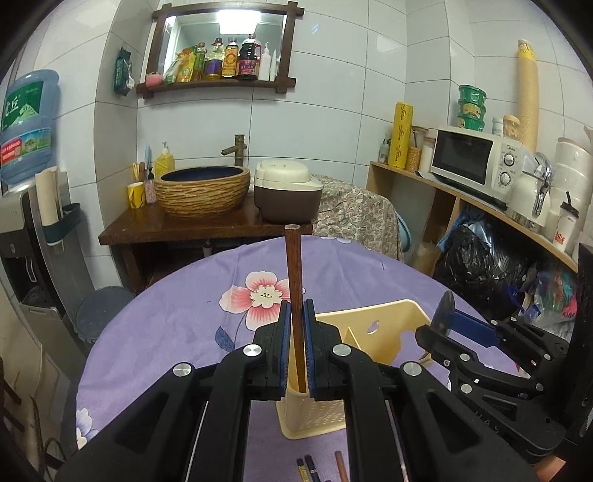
Prompt: Estimate the distance from the camera to point 341,229. A rough figure will do.
Response: 80 centimetres

Prompt: camera to point 129,220 distance pls
A rough figure will do.
Response: 71 centimetres

Prompt: how far away is point 342,388 from the camera in this shot
A rough figure will do.
Response: 6 centimetres

Prompt: What's the z-distance of point 308,183 from the camera? A rough figure will do.
Response: 70 centimetres

Prompt: When you look at this photo, can you tell me which of the two, point 282,225 or point 370,183, is positioned farther away from the camera that took it?
Response: point 370,183

Prompt: Camera distance of point 305,153? A rough figure will do.
Response: 111 centimetres

Prompt: Give me the direct distance from point 342,388 to point 341,229. A rough figure will do.
Response: 75 centimetres

